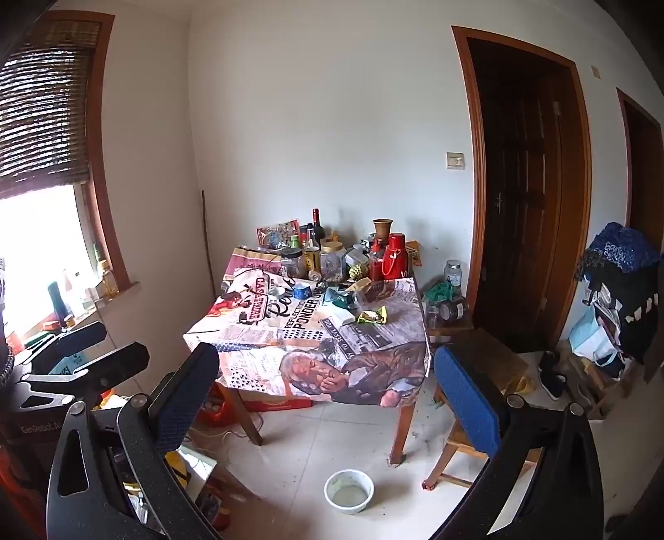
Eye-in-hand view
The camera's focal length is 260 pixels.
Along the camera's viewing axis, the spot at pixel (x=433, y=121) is 958mm out.
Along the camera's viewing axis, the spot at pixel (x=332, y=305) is 870mm out.
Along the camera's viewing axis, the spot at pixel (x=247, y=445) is 1037mm out.
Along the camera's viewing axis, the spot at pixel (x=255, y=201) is 1313mm out.
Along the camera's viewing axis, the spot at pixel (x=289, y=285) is 1024mm out.
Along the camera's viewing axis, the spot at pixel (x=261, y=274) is 1024mm out.
